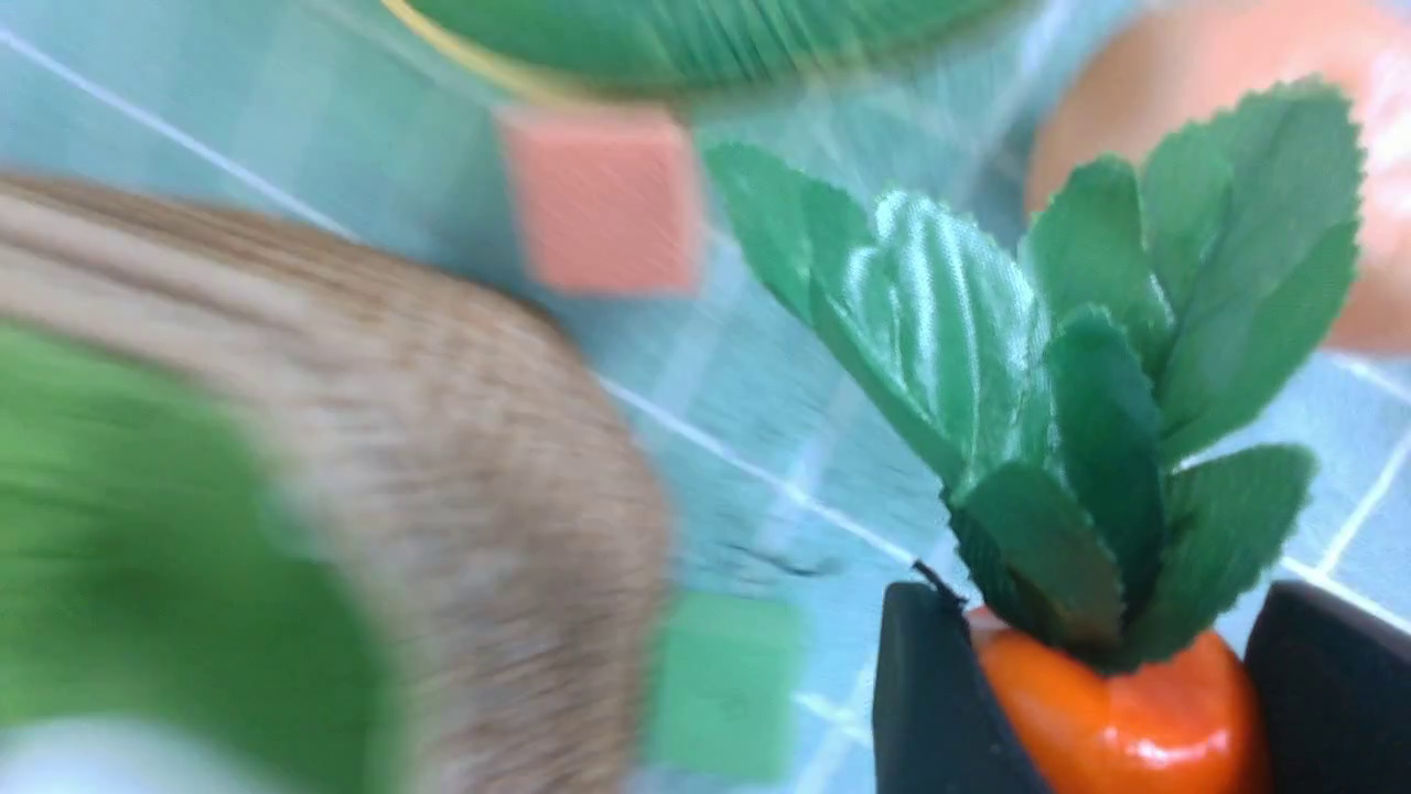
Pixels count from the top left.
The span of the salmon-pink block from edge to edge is 3.8 centimetres.
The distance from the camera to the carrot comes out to 9.0 centimetres.
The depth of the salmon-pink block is 20.5 centimetres.
